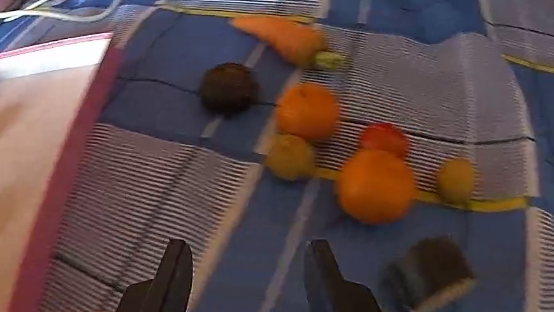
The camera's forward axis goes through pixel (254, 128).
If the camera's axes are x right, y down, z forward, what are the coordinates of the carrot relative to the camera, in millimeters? (26, -85, 298)
